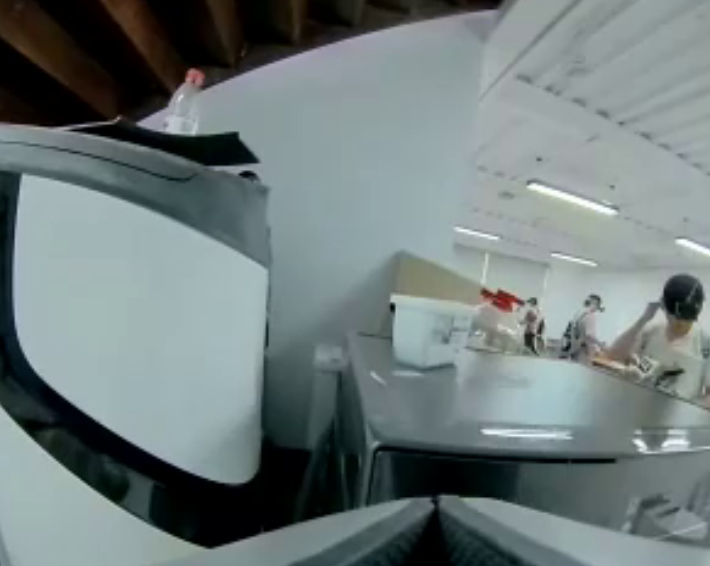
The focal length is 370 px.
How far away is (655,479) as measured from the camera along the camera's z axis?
22.7cm

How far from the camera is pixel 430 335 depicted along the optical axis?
1.566 feet

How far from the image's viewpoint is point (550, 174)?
379.2cm

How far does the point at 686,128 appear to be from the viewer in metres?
2.111

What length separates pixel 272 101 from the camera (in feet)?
5.129

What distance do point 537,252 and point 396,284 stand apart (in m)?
4.432

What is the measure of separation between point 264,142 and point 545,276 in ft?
16.893

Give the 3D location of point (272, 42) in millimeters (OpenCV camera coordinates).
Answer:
(-391, -1042, 1509)

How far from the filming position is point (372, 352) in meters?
0.555

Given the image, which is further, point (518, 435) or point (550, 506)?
point (518, 435)

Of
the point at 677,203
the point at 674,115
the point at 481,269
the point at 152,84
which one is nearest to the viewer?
the point at 152,84

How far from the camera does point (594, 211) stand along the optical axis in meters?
4.217

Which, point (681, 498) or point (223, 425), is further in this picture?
point (223, 425)

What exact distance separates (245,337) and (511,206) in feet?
16.008

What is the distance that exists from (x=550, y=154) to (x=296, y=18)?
299.5cm

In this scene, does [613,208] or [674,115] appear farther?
[613,208]

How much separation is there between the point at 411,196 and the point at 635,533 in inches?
64.84

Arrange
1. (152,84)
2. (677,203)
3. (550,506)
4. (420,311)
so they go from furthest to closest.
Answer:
(677,203)
(152,84)
(420,311)
(550,506)

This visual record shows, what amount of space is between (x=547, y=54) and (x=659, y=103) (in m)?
0.973

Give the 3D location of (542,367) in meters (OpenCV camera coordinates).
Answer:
(0.375, 0.167, 0.659)

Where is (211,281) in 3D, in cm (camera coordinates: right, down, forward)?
(-15.3, -0.3, 39.3)

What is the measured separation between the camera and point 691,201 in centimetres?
315.2

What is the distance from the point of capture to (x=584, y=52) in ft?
6.065
